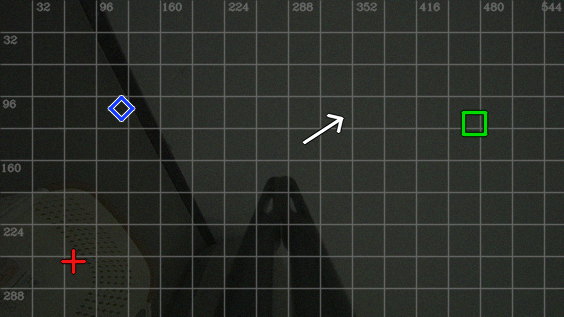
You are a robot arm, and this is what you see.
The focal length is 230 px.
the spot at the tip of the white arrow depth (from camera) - 20.9 inches
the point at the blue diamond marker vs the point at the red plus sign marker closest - The point at the red plus sign marker
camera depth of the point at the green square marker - 18.5 inches
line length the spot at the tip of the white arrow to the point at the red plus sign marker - 23.7 inches
